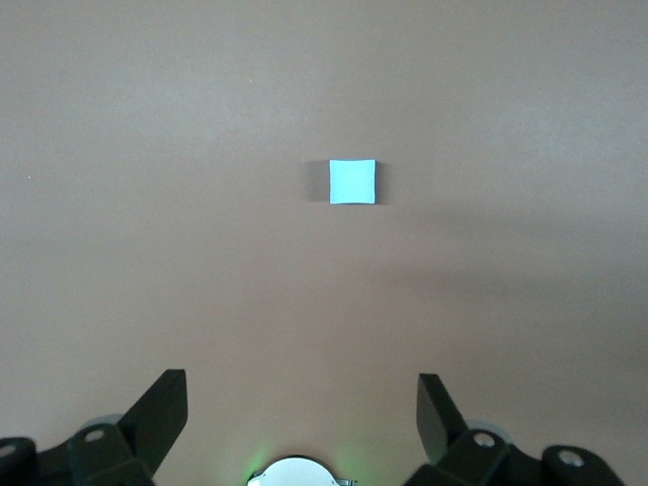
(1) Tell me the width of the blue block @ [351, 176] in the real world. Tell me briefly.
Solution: The blue block @ [351, 176] measures 5.9 cm across.
